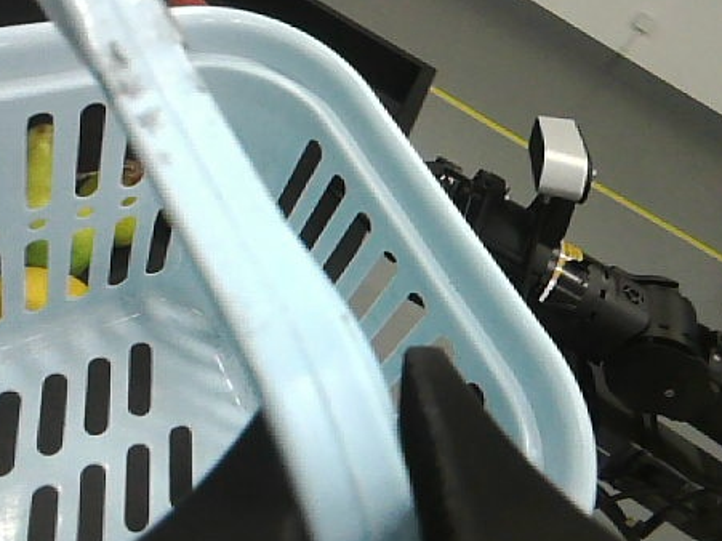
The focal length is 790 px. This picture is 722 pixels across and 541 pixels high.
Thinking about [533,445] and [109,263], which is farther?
[109,263]

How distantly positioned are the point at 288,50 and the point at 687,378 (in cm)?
31.4

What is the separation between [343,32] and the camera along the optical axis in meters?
1.19

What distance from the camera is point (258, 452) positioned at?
86 millimetres

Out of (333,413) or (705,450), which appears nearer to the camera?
(333,413)

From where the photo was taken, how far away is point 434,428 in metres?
0.09

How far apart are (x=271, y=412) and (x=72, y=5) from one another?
2.37 inches

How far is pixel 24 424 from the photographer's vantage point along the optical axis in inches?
12.59

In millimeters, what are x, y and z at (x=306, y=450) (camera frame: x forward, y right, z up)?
(82, -6, -18)

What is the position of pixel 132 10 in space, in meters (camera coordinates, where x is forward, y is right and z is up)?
(0.106, -0.031, 0.035)

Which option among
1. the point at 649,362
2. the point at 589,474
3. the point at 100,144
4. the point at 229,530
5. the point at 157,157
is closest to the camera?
the point at 229,530

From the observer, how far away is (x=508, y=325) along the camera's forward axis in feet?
0.75

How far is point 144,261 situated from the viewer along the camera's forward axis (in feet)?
1.18

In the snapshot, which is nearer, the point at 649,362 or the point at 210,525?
the point at 210,525

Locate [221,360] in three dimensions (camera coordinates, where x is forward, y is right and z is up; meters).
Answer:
(0.367, -0.064, -0.041)

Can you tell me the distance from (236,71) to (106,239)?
0.344 ft

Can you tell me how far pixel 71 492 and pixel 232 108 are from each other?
6.38 inches

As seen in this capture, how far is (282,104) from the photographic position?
0.856 feet

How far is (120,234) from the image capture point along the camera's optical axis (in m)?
0.34

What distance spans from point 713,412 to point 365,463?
0.43 m

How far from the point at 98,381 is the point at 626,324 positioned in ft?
0.92

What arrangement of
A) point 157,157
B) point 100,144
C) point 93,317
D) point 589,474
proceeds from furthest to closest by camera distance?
point 93,317 > point 100,144 > point 589,474 > point 157,157

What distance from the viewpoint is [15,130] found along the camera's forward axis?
23.9 centimetres
